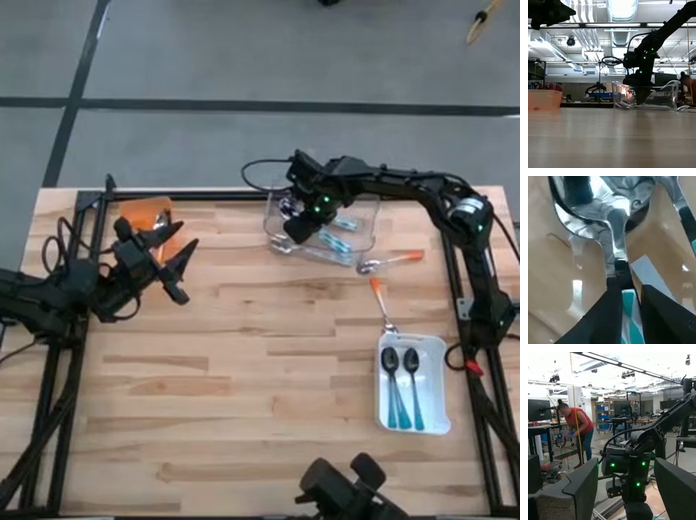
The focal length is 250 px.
Operator: What's the depth of the teal spoon at (617, 226) in this frame?
Robot: 10.5 centimeters
Operator: camera to the spot at pixel (597, 178) longer than camera to the spot at pixel (538, 251)?
Robot: no
Operator: the depth at the spot at pixel (642, 219)?
Robot: 10.8 centimeters
Operator: Tell me: the spot at pixel (655, 300) or the spot at pixel (544, 259), which is nearer the camera?
Robot: the spot at pixel (655, 300)
Operator: Depth to the spot at pixel (568, 200), please.
Robot: 10.3 centimeters
Operator: At what distance from the camera does the spot at pixel (568, 222) appear?
Robot: 10.8 centimeters
